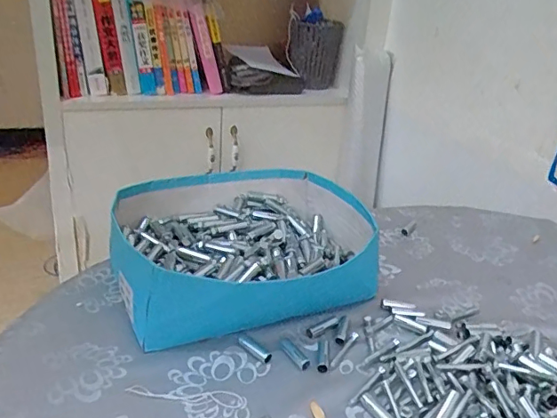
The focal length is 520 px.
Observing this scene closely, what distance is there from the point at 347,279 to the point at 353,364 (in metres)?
0.091

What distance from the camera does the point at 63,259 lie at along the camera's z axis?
1.355 metres

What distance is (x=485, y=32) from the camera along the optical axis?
1.074 metres

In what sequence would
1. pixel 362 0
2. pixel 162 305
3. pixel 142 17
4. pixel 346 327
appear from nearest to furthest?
pixel 162 305 → pixel 346 327 → pixel 142 17 → pixel 362 0

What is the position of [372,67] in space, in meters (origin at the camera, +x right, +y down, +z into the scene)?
(0.246, -0.370, 1.342)

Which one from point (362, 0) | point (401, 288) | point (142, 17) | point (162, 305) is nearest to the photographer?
point (162, 305)

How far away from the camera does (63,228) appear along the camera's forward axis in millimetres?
1284

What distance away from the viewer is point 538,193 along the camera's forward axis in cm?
96.9

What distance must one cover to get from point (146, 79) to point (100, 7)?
207mm

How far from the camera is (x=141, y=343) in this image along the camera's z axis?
0.510 metres

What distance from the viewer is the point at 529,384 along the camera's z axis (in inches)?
18.51

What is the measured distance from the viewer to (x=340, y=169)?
1433 millimetres

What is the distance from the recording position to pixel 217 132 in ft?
4.302

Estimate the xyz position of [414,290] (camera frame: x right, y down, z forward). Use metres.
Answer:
(0.171, 0.102, 0.645)

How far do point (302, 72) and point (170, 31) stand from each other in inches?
15.56

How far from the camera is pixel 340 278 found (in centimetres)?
55.1

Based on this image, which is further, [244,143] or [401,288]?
[244,143]

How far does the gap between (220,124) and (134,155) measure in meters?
0.229

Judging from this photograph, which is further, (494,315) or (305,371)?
(494,315)

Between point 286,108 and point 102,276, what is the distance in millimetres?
857

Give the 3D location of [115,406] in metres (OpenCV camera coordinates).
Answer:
(-0.141, 0.171, 0.451)

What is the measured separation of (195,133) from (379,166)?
0.500 metres
